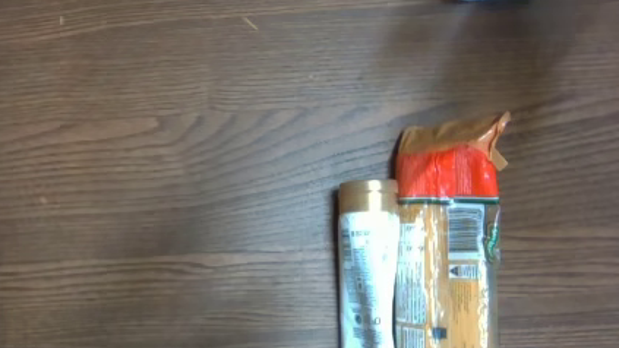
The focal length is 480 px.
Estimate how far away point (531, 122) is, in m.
0.421
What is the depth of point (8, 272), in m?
0.415
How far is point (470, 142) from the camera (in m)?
0.367
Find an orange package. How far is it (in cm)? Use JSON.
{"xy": [449, 163], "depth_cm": 36.9}
